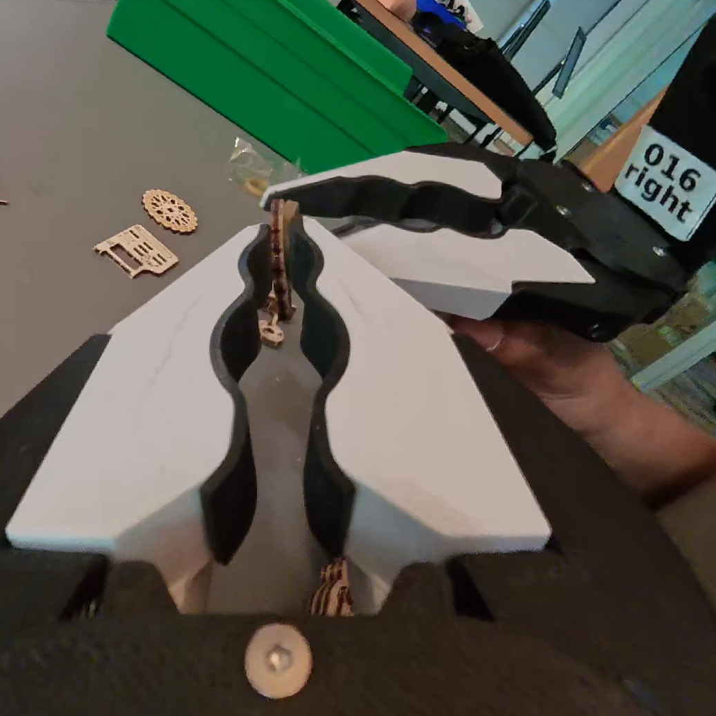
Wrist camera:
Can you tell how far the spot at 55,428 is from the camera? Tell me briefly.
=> Somewhere near 0.075 m.
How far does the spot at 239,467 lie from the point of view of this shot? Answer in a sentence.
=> It's about 0.075 m away.
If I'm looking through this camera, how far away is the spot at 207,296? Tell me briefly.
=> Depth: 0.100 m.
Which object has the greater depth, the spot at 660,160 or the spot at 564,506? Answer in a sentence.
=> The spot at 660,160, it's more distant.
